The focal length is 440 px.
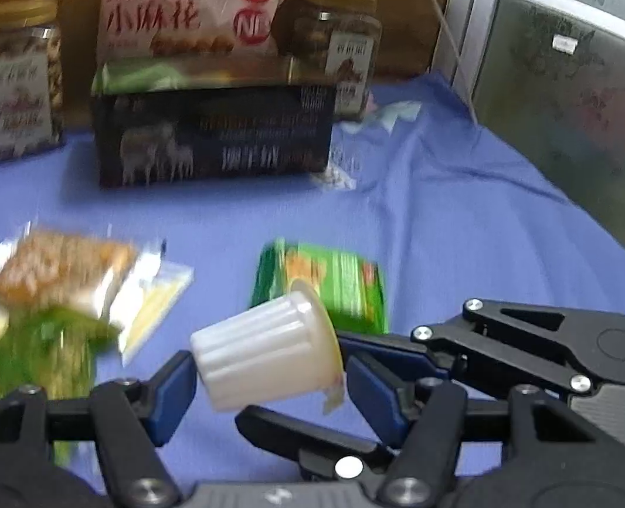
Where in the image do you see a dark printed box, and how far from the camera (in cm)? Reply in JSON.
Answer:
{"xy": [215, 138], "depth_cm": 34.2}

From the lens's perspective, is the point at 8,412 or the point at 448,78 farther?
the point at 448,78

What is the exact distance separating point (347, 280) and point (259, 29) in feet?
1.038

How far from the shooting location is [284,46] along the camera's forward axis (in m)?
0.500

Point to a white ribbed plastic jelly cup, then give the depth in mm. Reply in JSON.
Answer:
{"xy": [262, 355], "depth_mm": 129}

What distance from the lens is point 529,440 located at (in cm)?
7.3

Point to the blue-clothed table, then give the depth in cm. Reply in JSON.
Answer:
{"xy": [444, 220], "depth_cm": 36.5}

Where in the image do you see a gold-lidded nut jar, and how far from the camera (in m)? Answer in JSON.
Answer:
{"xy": [19, 79], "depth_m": 0.317}

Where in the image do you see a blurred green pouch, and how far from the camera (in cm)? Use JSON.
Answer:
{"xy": [45, 361], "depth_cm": 17.6}

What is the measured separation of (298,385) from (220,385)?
0.024 metres

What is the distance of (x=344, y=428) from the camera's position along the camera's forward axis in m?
0.200

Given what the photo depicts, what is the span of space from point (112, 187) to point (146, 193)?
0.030 meters

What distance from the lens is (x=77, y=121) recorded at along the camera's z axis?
0.438 meters

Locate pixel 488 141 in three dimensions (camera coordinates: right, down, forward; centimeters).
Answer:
(24.0, -15.1, 54.8)

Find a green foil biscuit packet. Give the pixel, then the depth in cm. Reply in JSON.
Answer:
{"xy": [326, 278], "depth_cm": 25.4}

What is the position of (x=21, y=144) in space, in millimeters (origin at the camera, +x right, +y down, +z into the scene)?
(-285, -111, 353)

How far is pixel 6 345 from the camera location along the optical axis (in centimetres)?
18.0

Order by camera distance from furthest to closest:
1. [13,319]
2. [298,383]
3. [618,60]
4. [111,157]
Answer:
1. [618,60]
2. [111,157]
3. [13,319]
4. [298,383]

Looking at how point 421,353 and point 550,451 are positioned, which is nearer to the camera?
point 550,451

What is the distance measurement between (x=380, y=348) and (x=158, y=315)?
13.1 centimetres

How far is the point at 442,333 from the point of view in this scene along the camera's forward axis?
0.530 ft

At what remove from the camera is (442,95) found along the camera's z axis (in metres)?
0.633

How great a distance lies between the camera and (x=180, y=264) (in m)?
0.269
